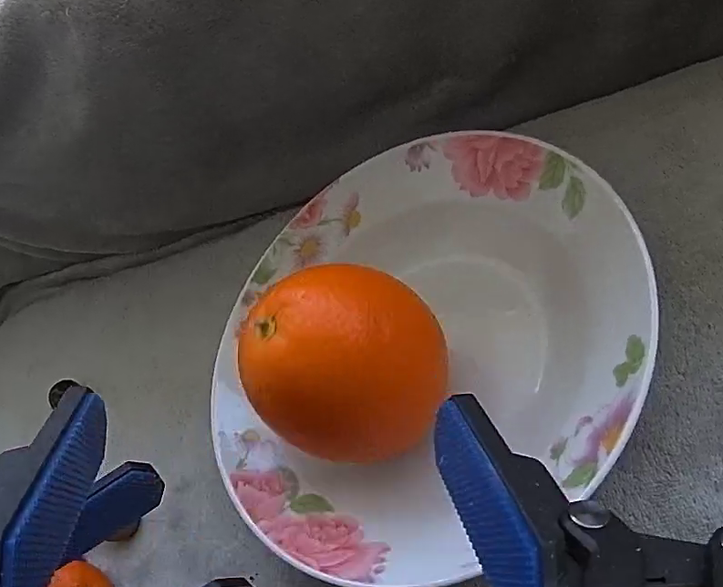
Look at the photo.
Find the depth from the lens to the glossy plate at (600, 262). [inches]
Around 7.1in.
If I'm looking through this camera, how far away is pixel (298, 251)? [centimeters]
It's 25.9cm away.
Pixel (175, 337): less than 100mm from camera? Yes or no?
no
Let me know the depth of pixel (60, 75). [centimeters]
It's 22.4cm away.
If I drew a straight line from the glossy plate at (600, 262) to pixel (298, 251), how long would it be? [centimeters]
Approximately 13.7cm.
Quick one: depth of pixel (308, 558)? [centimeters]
Depth: 17.4cm.
